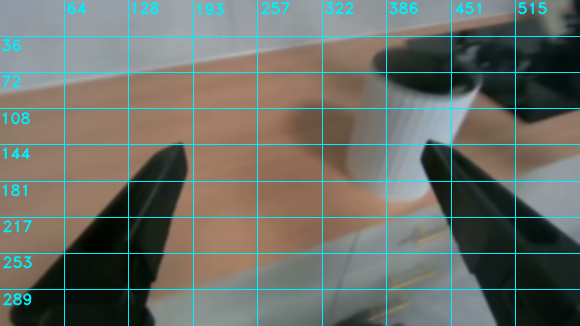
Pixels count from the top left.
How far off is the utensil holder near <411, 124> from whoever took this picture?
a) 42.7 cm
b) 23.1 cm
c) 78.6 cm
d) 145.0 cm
a

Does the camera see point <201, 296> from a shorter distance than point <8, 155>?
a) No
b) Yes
b

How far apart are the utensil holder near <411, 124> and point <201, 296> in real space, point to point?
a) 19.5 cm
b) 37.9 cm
b

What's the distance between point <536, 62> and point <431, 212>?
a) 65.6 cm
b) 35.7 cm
a

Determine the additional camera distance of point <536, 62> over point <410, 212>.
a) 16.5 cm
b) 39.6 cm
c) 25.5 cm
b

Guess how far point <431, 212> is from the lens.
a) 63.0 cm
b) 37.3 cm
a

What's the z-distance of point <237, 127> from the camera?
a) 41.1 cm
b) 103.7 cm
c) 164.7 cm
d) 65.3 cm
d

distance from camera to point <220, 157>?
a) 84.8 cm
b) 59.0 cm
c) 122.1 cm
b

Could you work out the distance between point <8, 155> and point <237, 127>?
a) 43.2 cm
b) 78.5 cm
a

